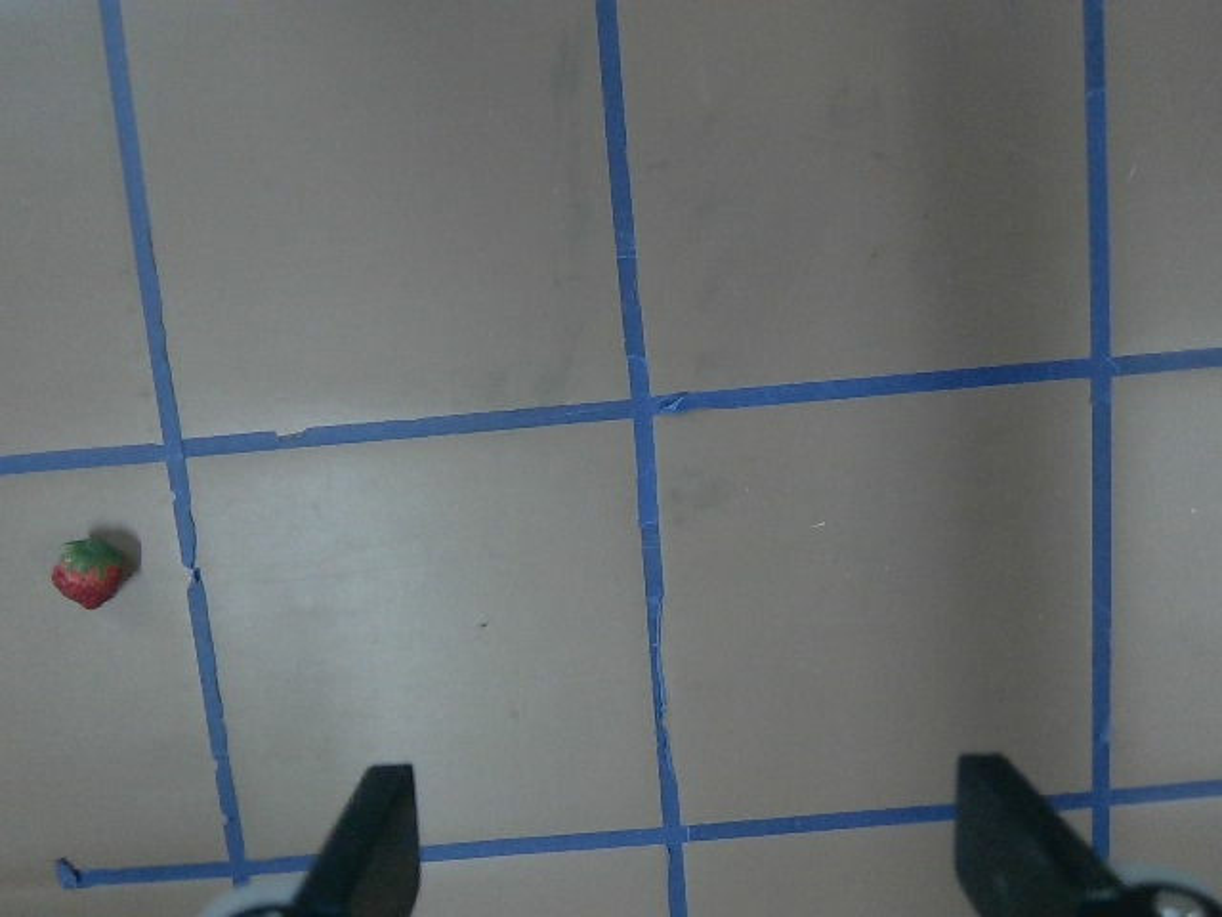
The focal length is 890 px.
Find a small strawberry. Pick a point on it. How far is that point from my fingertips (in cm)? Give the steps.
Where the fingertips would meet: at (680, 780), depth ≈ 16.0 cm
Small strawberry: at (92, 574), depth ≈ 44.3 cm
Forward = object depth - fingertip depth = 44.3 - 16.0 = 28.3 cm
Right of the fingertips ≈ -27.3 cm
Down from the fingertips ≈ -0.2 cm
Straight-line distance = sqrt(forward^2 + right^2 + down^2) = sqrt(28.3^2 + (-27.3)^2 + (-0.2)^2) = 39.3 cm
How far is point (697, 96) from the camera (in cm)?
43.8
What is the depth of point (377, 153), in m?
0.442
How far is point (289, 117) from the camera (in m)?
0.440
